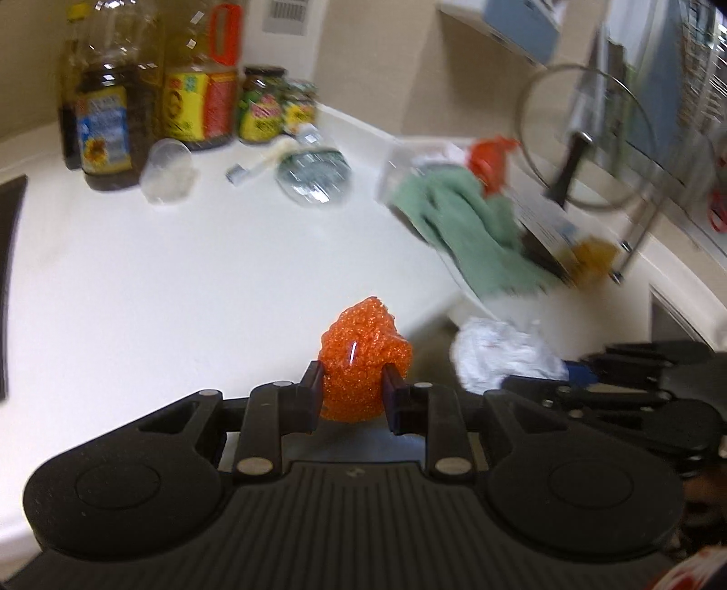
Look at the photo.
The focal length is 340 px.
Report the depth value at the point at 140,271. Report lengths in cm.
About 24.4 centimeters.
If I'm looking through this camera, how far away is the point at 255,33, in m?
Its depth is about 0.408 meters.
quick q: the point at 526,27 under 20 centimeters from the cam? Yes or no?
no
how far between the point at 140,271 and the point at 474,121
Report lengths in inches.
Close to 23.1 inches.
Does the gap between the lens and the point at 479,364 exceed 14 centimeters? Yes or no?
yes
